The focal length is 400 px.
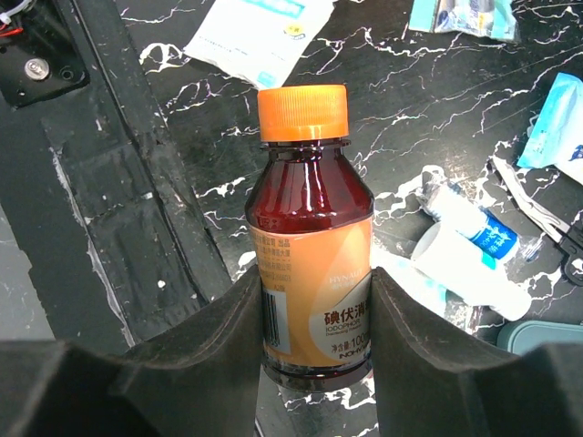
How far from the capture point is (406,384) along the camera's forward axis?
0.070 meters

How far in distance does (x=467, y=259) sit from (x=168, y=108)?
0.943 ft

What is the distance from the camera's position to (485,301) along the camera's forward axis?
31.2 cm

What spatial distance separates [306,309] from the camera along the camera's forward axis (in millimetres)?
123

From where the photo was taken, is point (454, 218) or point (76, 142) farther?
point (76, 142)

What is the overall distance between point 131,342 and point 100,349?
1.00 inches

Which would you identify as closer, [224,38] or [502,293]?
[502,293]

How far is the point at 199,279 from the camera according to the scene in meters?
0.353

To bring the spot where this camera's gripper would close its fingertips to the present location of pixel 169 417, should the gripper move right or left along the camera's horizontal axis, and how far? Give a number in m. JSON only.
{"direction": "left", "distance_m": 0.027}

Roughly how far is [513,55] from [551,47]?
1.63 inches

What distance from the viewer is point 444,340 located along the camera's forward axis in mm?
77

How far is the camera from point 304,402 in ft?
1.113

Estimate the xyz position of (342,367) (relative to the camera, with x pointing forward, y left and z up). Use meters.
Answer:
(0.130, -0.017, -0.050)

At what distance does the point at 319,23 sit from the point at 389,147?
0.412 feet

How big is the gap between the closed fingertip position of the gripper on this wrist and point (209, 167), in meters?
0.233

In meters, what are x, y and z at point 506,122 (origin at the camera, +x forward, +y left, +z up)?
(0.361, -0.206, 0.092)

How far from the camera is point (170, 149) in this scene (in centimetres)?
36.0

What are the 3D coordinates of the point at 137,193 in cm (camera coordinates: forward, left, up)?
(35.8, 13.5, 2.2)

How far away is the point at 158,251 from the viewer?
13.89 inches

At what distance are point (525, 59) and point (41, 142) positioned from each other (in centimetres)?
45.2

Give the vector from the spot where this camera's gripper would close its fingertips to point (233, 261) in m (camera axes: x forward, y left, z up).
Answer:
(0.201, 0.060, -0.017)

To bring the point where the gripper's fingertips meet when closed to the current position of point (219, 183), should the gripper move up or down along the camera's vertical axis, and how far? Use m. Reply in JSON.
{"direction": "up", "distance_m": 0.051}

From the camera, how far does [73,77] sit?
36.0 centimetres

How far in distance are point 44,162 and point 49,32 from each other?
0.380ft
